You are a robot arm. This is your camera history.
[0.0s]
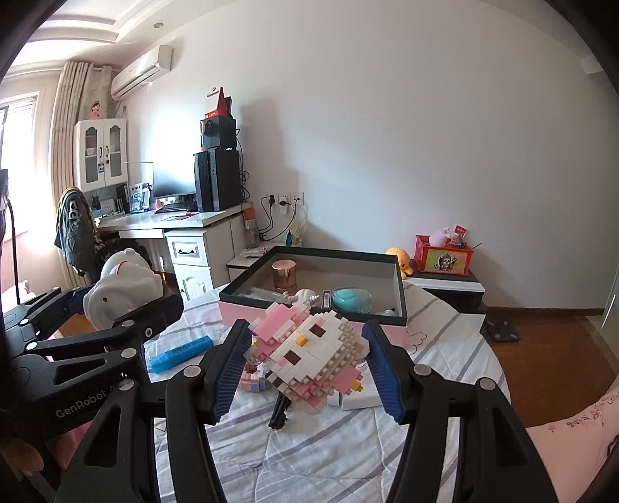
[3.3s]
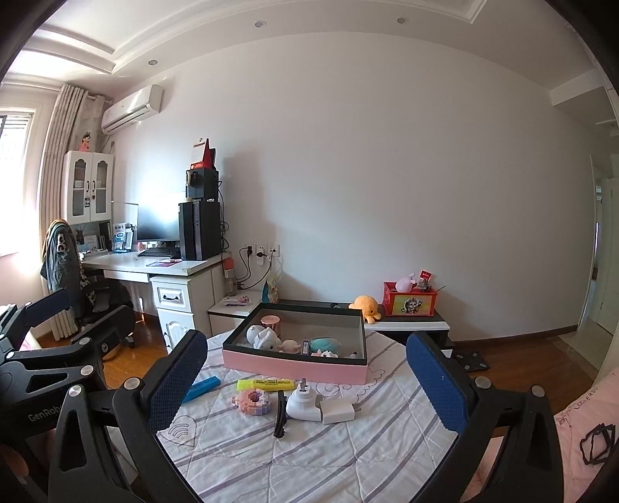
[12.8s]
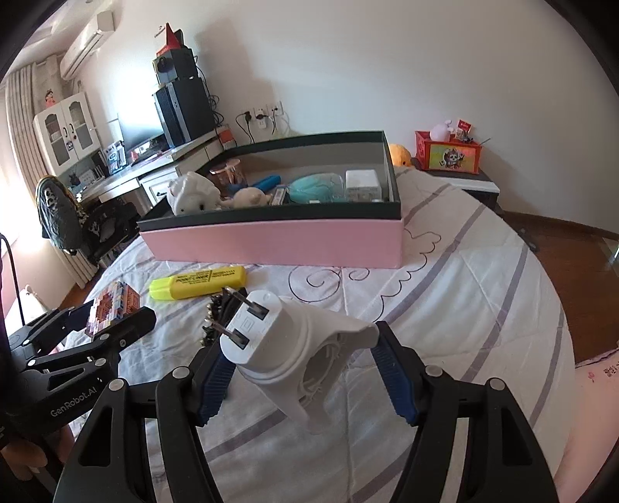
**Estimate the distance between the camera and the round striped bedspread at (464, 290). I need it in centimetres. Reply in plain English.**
15 centimetres.

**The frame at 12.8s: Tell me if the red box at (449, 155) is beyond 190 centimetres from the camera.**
no

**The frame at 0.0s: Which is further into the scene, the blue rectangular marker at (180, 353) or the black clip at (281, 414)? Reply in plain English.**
The blue rectangular marker sits farther back.

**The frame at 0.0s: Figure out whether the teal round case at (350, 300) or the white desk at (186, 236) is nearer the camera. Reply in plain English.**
the teal round case

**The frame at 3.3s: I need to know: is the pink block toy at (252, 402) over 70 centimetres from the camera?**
no

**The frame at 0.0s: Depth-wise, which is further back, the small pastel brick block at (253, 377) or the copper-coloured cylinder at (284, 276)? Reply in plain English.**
The copper-coloured cylinder is the farther one.

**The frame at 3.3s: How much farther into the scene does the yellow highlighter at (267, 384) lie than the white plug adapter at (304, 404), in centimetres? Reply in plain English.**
It's 7 centimetres deeper.

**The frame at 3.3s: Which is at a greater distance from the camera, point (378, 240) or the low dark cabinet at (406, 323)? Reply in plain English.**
Point (378, 240) sits farther back.

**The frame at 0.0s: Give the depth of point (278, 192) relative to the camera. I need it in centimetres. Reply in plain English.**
That's 153 centimetres.

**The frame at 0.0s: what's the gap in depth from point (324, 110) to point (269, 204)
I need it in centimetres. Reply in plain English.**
Point (269, 204) is farther by 29 centimetres.

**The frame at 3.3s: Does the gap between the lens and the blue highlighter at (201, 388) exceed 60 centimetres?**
no

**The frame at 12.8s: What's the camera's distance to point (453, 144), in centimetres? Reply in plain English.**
89 centimetres, roughly.

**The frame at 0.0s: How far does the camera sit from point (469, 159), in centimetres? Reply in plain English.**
Depth: 113 centimetres.

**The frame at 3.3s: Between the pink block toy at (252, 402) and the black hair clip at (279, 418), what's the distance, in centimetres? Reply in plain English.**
~5 centimetres

